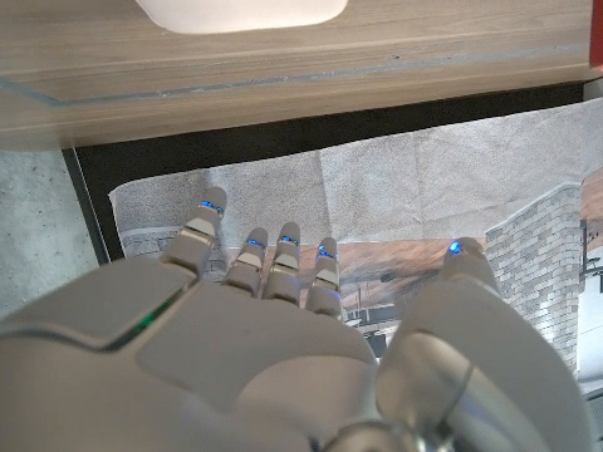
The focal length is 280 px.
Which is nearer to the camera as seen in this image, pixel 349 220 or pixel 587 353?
pixel 349 220

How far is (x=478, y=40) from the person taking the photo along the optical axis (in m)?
0.333

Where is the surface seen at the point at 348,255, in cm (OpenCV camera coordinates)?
(11.1, 6.3, 62.9)

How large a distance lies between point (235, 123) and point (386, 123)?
0.332 metres

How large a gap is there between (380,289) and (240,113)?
45.9cm

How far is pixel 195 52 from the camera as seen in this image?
0.949ft

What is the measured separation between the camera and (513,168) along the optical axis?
2.058 feet

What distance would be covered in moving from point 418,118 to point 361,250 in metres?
0.317

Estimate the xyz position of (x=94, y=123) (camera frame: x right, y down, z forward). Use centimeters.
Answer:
(-31.5, -14.6, 47.8)

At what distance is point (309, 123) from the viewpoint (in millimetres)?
623

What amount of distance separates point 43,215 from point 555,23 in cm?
92.0

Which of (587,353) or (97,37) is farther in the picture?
(587,353)

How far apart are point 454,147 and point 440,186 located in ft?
0.289

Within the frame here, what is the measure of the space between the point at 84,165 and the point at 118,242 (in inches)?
6.32

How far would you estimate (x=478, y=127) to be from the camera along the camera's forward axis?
608mm

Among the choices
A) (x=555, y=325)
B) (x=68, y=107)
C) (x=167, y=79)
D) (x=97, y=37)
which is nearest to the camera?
(x=97, y=37)

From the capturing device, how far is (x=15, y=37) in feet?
0.785

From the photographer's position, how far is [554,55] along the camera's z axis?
41.9 cm

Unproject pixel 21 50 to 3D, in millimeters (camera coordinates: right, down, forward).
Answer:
(-223, -131, 259)

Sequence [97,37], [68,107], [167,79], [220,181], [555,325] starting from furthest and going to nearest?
[555,325] > [220,181] > [68,107] > [167,79] > [97,37]

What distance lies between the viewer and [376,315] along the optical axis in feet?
2.140

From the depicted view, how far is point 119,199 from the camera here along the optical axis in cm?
53.8

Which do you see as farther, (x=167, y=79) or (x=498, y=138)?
(x=498, y=138)
